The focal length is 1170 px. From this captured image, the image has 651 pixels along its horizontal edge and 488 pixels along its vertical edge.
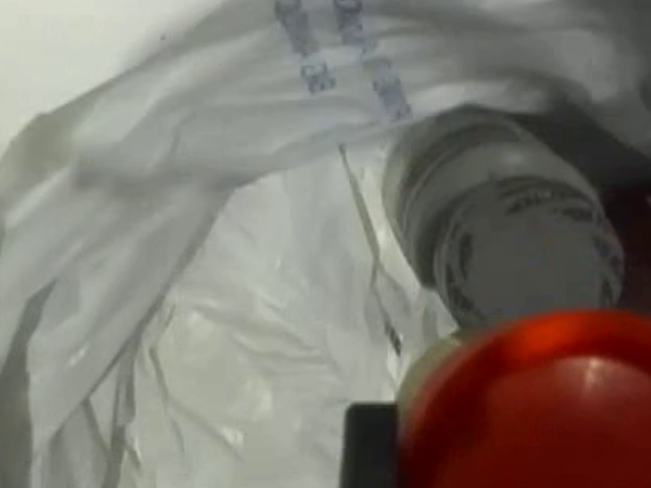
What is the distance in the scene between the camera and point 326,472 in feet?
1.133

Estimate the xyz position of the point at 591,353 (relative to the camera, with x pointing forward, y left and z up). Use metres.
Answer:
(0.152, -0.035, -0.014)

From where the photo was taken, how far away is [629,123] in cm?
26.9

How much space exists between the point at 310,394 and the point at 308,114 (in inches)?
4.29

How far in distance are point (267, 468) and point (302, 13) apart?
0.516ft

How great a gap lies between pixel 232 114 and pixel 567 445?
133mm

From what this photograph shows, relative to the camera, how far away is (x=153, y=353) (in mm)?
344

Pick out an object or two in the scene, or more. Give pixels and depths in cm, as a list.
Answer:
- wrinkled whitish bag [198,117]: 26.0 cm

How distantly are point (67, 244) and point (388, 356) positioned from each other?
0.318 ft

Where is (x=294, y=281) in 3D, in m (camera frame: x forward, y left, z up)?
(0.331, 0.009, -0.011)

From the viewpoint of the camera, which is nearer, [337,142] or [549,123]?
[337,142]

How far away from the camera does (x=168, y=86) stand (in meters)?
0.261

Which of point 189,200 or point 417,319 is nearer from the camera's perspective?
point 189,200

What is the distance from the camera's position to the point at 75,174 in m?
0.269

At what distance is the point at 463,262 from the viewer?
0.820 feet

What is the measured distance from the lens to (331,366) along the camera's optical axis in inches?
13.11

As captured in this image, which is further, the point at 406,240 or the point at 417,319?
the point at 417,319

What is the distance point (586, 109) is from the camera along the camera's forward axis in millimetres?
269
